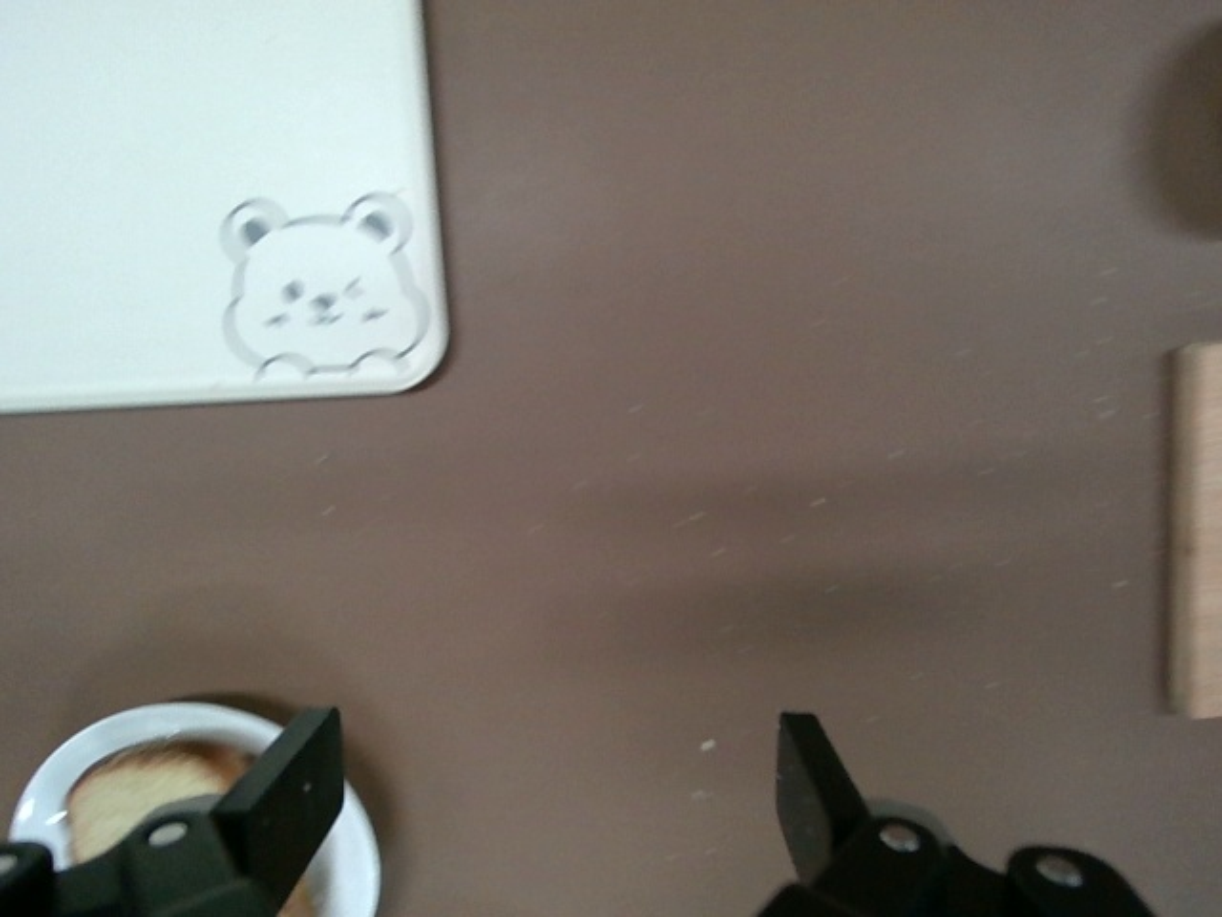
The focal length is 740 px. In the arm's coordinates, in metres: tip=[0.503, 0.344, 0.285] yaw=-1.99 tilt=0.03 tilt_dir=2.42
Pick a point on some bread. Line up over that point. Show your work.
Bread: at (151, 780)
Going straight down, the gripper lands at: (597, 490)
Gap right in the image ~ -0.258 m
Gap up in the image ~ -0.155 m
Image right, in the arm's axes = (cos(yaw), sin(yaw)) = (cos(-1.99), sin(-1.99)) = (-0.407, -0.913)
Image up, in the arm's axes = (-sin(yaw), cos(yaw)) = (0.913, -0.407)
Move = gap right * image right + gap up * image up = -0.258 * (-0.407, -0.913) + (-0.155) * (0.913, -0.407) = (-0.037, 0.299) m
Goal = tip + move = (0.503, 0.344) + (-0.037, 0.299) = (0.466, 0.643) m
Distance to move = sqrt((-0.037)**2 + 0.299**2) = 0.301 m
Lined up before moving (within 0.02 m)? 0.301 >= 0.02, so no
